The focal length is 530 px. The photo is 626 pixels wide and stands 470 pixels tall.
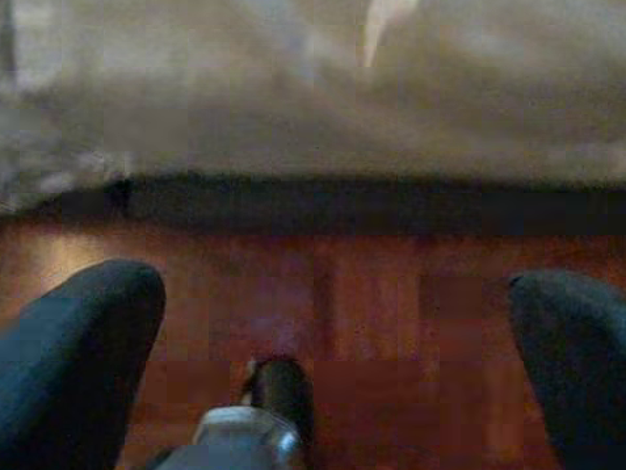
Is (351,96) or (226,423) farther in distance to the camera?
(226,423)

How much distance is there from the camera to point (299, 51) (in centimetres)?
28.4

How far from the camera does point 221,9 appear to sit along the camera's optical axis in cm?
26.9

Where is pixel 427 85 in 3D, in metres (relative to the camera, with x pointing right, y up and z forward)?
(0.066, 0.086, 0.306)

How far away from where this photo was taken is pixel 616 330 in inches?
2.77

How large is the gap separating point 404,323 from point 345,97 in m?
0.407

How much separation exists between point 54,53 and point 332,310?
450 millimetres

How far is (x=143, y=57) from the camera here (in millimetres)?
281

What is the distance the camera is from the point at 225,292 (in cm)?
65.0

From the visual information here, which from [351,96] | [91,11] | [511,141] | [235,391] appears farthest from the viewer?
[235,391]

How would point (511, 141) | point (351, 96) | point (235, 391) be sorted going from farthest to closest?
point (235, 391) > point (511, 141) > point (351, 96)

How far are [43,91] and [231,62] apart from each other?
107mm

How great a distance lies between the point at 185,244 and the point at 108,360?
0.593 meters

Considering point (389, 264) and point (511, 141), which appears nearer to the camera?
point (511, 141)

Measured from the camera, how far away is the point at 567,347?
0.270ft

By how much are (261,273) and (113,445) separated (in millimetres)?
575

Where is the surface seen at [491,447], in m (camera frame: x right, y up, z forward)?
(0.227, -0.271, 0.658)

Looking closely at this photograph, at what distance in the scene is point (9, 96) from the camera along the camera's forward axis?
297 millimetres

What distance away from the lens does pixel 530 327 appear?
0.311ft

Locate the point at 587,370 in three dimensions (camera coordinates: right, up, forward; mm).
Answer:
(41, -20, 77)

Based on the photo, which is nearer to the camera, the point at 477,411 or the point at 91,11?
the point at 91,11

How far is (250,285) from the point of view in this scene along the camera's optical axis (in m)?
0.650

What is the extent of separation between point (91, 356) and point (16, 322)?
0.035ft
